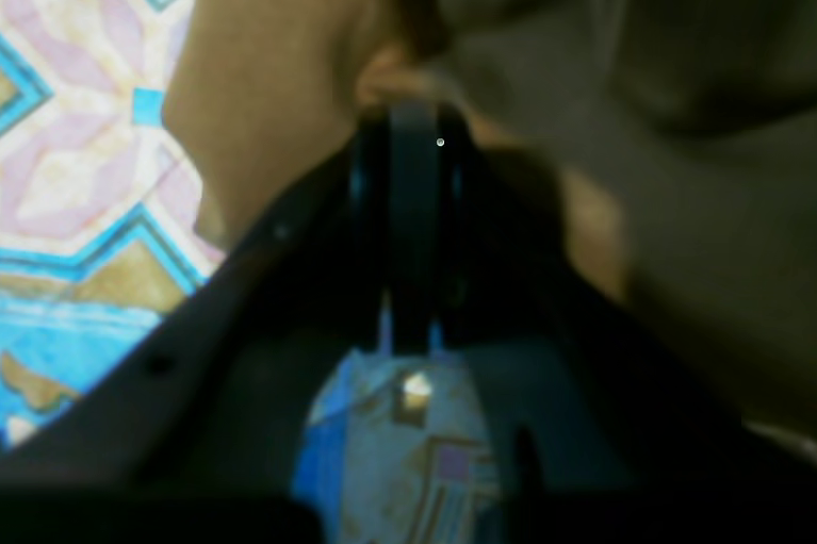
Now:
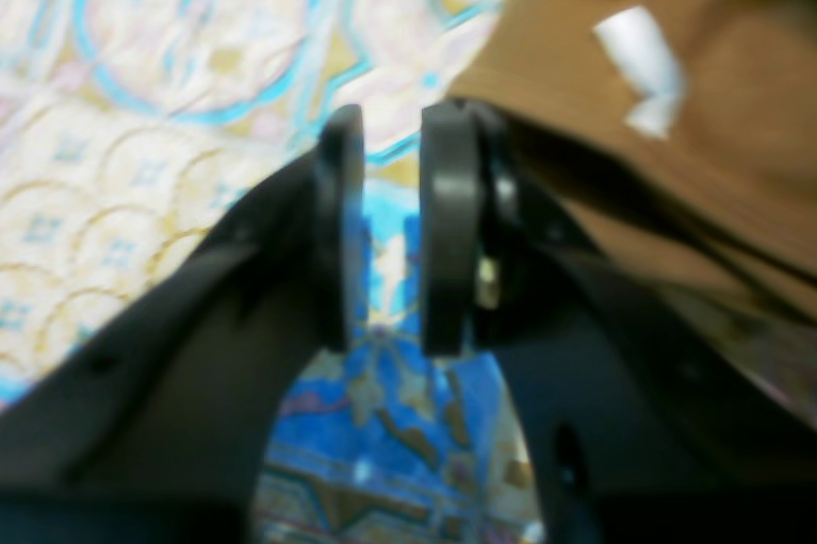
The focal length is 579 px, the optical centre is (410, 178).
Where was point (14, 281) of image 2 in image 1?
out of view
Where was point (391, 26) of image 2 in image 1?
[60, 17]
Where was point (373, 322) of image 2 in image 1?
hidden
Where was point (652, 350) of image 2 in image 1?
on the gripper
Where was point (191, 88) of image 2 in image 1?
out of view
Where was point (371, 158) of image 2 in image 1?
[63, 268]
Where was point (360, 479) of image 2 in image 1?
out of view
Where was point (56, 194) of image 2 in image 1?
out of view
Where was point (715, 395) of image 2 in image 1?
on the gripper
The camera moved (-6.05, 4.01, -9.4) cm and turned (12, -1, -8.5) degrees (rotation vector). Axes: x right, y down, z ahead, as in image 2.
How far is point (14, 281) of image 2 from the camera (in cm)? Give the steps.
Match in image 1: out of view, so can't triangulate
Estimated depth: about 19.1 cm
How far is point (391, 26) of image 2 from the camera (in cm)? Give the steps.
Match in image 1: (60, 17)
Lens distortion: small
With the camera's turn undone = (60, 17) rotated by (-12, 1, 8.5) degrees = (106, 97)
Parallax in x = 106 - 391 = -285 px
Pixels from centre = 106 - 410 = -304 px
Depth = (focal length * move right - pixels from centre * move ahead) / parallax = (579 * (-6.05) - (-304) * (-9.4)) / (-285) = (-3502.95 - 2857.6) / (-285) = -6360.55 / (-285) = 22.3 cm
